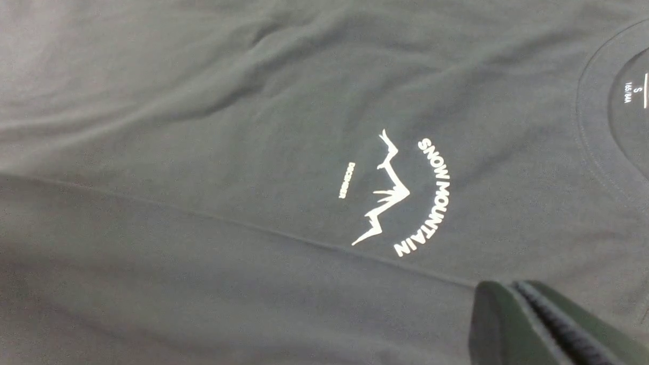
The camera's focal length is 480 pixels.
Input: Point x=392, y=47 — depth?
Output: About 38.2 cm.
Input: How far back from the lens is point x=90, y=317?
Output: Roughly 32.6 cm from the viewpoint.
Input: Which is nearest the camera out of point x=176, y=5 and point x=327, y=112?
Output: Point x=327, y=112 is the nearer one.
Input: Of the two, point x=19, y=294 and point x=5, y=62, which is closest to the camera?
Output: Point x=19, y=294 is closer to the camera.
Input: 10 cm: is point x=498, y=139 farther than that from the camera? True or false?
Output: True
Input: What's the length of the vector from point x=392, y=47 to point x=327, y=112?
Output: approx 7.7 cm
